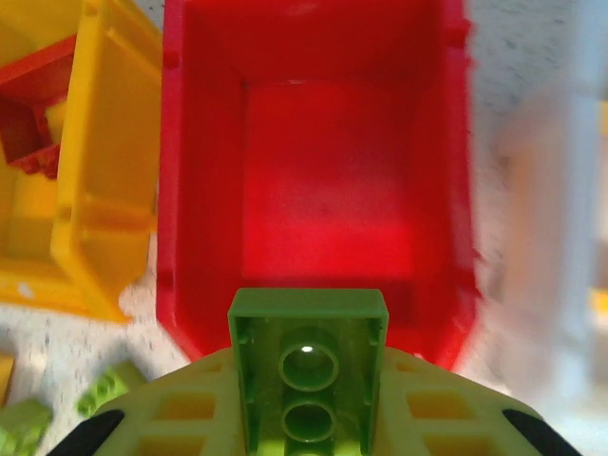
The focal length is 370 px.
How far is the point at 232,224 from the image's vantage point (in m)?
0.20

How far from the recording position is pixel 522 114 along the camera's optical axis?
0.665ft

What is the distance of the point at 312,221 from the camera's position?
0.704 feet

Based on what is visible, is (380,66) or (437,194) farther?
(380,66)

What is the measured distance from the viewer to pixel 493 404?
2.62 inches

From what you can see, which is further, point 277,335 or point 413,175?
point 413,175

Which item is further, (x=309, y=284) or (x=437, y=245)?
(x=309, y=284)

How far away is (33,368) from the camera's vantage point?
0.774 ft

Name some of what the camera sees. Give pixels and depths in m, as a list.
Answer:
- light green lego [309, 370]: 0.074 m
- red bin [314, 171]: 0.216 m

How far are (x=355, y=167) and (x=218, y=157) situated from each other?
0.08 meters

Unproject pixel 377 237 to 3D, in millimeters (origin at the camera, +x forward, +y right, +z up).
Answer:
(210, 41, -3)

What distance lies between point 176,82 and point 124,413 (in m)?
0.13

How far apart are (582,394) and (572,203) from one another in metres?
0.07

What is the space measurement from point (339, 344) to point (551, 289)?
0.10 m

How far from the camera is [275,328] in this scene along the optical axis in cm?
7.4

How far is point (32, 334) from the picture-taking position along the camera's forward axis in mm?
238

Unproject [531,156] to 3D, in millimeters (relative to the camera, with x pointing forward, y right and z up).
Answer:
(167, 102, 34)

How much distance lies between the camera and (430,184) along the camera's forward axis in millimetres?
162
